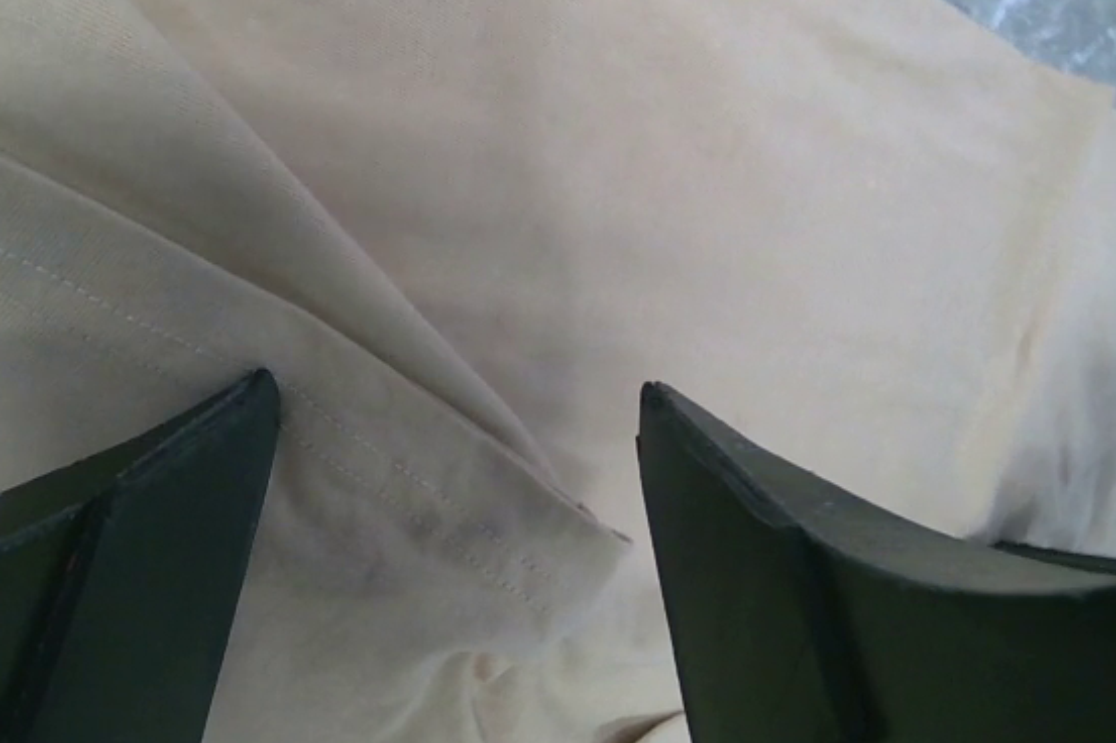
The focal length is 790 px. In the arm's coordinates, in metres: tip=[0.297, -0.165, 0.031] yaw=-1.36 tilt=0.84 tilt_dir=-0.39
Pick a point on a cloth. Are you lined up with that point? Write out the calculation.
Cloth: at (483, 124)
Where the gripper would land, going straight down: (416, 374)
Offset right in the picture: about 0.019 m
Offset up in the picture: about 0.050 m
Picture right, in the arm's axes = (cos(yaw), sin(yaw)) = (cos(-1.36), sin(-1.36)) = (0.209, -0.978)
Picture up, in the arm's axes = (-sin(yaw), cos(yaw)) = (0.978, 0.209)
Move = offset right * picture right + offset up * picture up = 0.019 * (0.209, -0.978) + 0.050 * (0.978, 0.209) = (0.053, -0.008) m
Target = tip + move = (0.297, -0.165) + (0.053, -0.008) = (0.350, -0.173) m
Distance to move = sqrt(0.053^2 + (-0.008)^2) = 0.054 m
Lined up (within 0.02 m)? 0.054 >= 0.02, so no
